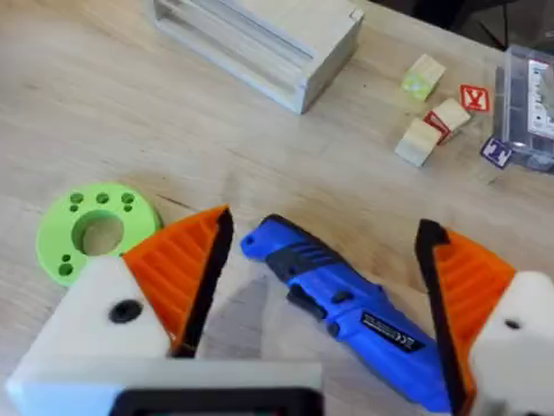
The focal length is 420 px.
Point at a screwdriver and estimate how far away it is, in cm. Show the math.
Position in the image: (345, 310)
Endpoints: (333, 338), (379, 285)
Apparent span = √((379 - 333)² + (338 - 285)²) = 70 px
True span ≈ 5.2 cm
Distance = focal length × true span / apparent span = 420 × 5.2 / 70 = 31.2 cm
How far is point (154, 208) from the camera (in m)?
0.353
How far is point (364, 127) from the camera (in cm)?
42.8
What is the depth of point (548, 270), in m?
0.397
